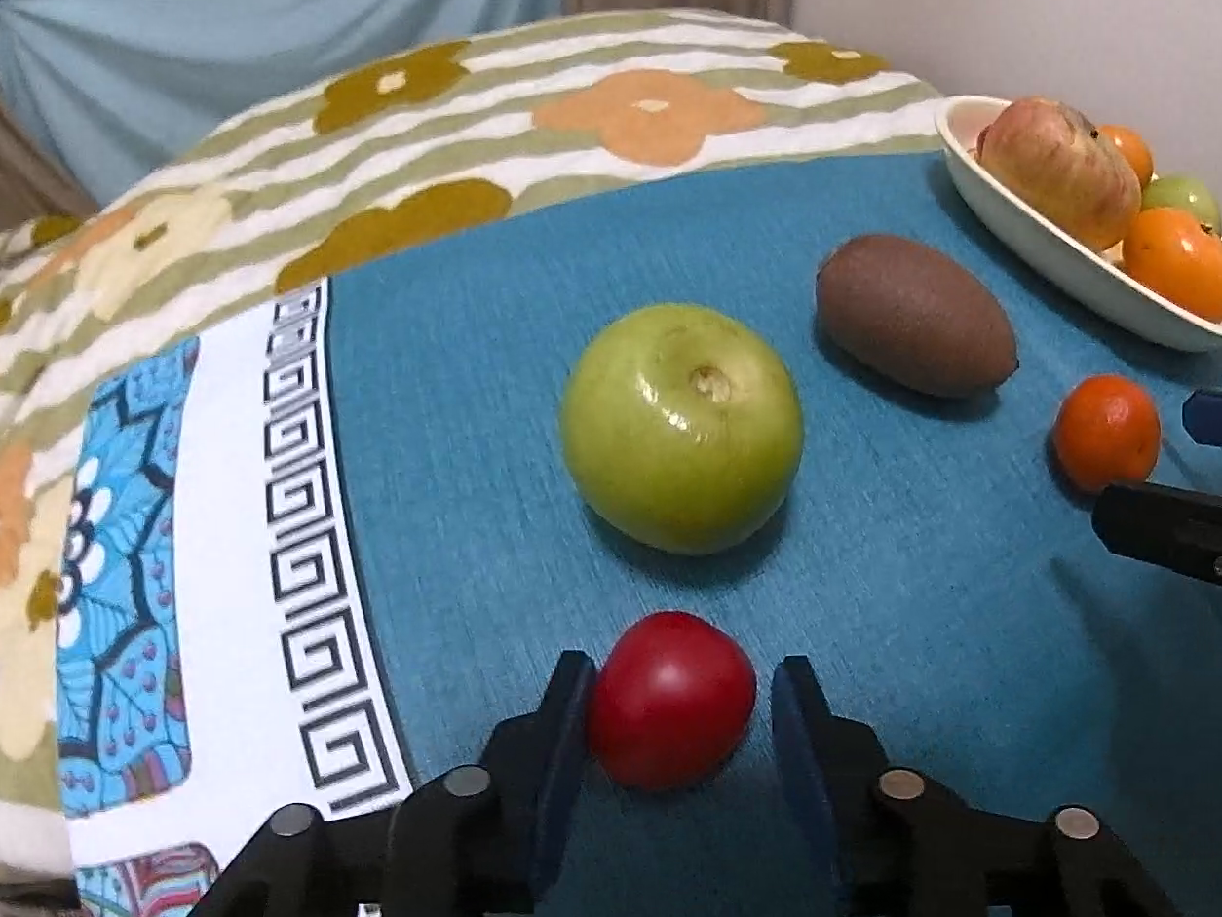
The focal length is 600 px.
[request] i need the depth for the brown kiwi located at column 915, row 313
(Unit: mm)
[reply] About 148 mm.
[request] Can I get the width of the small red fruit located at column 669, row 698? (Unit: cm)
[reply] I'd say 3.0 cm.
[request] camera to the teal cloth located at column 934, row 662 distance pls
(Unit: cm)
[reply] Depth: 13.3 cm.
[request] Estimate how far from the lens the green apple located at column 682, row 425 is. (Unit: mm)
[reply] Roughly 108 mm.
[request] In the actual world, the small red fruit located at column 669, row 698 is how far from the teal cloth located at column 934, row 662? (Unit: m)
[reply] Just about 0.070 m.
